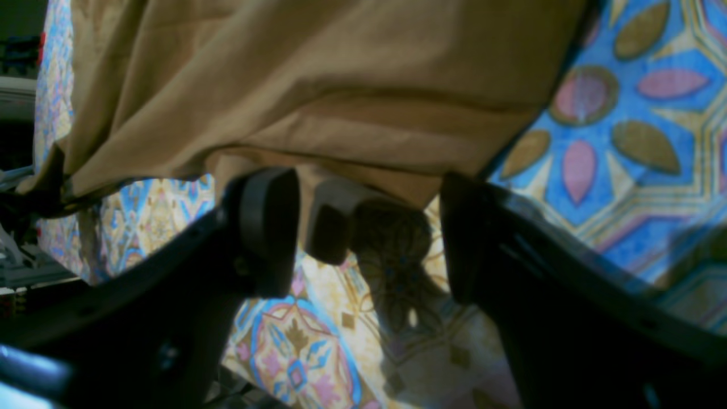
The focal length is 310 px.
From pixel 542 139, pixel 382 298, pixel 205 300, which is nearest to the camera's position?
pixel 205 300

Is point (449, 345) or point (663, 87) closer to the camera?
point (663, 87)

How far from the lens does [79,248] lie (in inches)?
16.03

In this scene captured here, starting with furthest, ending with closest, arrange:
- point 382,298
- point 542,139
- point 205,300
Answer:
1. point 382,298
2. point 542,139
3. point 205,300

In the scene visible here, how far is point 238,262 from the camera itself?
84mm

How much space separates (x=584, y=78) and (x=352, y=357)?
0.471ft

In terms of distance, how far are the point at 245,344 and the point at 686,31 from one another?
242 mm

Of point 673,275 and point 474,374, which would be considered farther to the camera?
point 474,374

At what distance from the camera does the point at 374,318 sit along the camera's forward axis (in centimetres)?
14.2

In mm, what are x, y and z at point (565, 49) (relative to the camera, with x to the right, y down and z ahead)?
(62, -48, 94)

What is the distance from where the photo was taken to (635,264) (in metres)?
0.09

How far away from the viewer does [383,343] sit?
0.457 feet

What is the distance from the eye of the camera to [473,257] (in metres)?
0.08

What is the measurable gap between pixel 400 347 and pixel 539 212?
0.08m

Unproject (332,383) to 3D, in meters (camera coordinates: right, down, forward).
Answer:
(-0.016, 0.091, 0.158)

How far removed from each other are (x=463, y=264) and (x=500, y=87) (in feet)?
0.19

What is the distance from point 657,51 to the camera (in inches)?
3.26

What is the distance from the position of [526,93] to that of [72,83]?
48.2 centimetres

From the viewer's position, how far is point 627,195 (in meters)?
0.09

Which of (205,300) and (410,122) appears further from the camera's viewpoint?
(410,122)

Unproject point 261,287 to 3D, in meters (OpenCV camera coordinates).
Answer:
(-0.030, 0.024, 0.090)

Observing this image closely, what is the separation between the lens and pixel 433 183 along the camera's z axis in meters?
0.11

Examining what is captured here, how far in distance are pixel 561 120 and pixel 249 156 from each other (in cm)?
13.4
